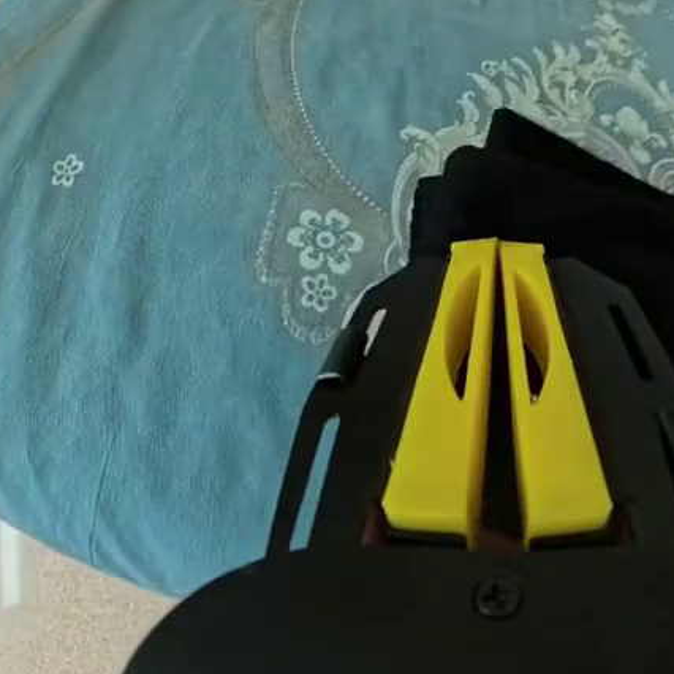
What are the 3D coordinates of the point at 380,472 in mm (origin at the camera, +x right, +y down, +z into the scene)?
(6, 22, 73)

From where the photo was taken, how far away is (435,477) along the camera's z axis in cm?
7.0

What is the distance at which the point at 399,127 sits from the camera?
9.20 inches

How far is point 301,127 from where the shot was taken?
0.767 feet

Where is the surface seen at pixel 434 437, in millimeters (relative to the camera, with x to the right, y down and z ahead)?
(16, 17, 75)

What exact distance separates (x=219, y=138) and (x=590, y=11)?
12.95 inches

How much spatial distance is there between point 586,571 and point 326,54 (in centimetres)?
29.3

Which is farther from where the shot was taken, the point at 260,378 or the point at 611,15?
the point at 611,15

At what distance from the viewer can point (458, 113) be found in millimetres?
238

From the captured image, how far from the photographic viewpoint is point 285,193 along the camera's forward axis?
0.727 feet

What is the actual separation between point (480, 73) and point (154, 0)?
248 mm

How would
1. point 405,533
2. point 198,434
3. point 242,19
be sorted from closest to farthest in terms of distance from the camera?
1. point 405,533
2. point 198,434
3. point 242,19

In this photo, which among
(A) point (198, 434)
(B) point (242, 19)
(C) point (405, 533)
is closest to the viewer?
(C) point (405, 533)

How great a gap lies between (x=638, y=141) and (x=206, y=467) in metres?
0.321

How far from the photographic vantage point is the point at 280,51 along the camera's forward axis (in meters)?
0.251

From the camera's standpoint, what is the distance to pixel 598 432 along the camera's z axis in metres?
0.066

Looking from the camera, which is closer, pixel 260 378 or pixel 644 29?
pixel 260 378

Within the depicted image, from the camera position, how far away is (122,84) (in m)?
0.243

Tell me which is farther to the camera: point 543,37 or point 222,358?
point 543,37

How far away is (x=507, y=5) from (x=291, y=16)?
17.0 cm

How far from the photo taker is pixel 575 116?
23.8 cm

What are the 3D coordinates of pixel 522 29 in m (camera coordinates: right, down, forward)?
(0.125, -0.232, 0.261)

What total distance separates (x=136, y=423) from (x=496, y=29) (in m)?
0.333
